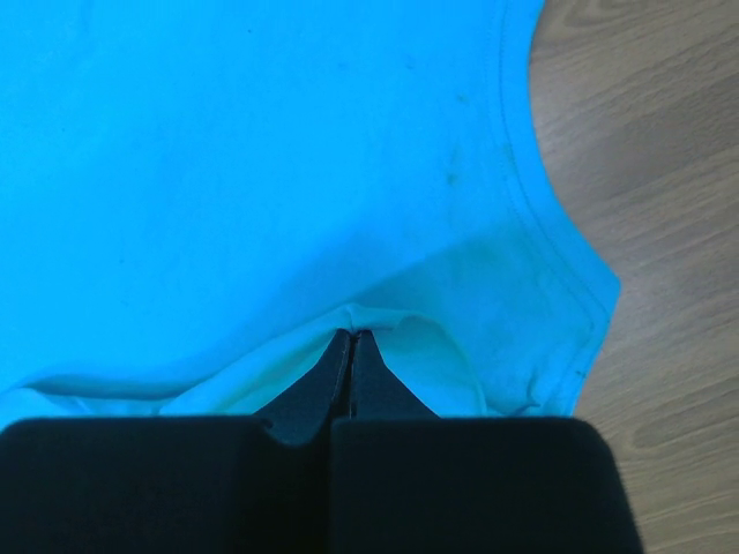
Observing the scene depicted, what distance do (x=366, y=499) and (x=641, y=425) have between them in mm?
265

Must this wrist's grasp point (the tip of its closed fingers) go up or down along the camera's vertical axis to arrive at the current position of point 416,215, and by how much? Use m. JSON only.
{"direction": "up", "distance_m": 0.054}

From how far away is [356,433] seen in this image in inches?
1.33

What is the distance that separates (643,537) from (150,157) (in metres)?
0.35

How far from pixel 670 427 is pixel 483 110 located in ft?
0.64

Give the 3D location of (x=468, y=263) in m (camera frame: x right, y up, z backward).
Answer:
(0.051, 0.008, -0.241)

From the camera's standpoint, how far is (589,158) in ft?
0.74

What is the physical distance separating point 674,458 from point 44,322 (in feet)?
1.24

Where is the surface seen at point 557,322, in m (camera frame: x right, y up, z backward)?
(0.097, -0.023, -0.237)

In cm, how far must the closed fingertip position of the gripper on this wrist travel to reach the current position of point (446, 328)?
10.6

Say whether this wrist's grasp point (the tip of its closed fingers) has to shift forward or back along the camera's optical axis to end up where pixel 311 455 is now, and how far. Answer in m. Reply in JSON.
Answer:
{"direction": "back", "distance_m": 0.102}

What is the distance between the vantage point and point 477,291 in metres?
0.24

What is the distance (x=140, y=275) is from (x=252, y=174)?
0.09 metres

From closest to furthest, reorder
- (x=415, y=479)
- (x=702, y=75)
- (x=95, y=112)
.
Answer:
(x=415, y=479) → (x=702, y=75) → (x=95, y=112)

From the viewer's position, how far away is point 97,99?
25.4 cm

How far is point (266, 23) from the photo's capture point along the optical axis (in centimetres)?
23.6

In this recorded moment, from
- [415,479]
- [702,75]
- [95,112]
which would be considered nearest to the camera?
[415,479]

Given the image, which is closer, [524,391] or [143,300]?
[524,391]

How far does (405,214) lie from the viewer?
0.24 metres

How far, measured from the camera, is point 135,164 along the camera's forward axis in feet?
0.84

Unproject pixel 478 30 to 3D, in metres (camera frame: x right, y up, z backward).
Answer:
(0.052, 0.123, -0.223)

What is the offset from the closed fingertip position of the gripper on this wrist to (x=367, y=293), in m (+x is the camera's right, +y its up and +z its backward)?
(0.003, 0.012, -0.102)

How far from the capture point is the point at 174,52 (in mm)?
244

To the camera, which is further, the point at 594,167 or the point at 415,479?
the point at 594,167

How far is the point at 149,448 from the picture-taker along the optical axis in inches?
1.29

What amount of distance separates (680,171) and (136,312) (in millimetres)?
307

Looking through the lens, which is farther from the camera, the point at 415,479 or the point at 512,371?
the point at 512,371
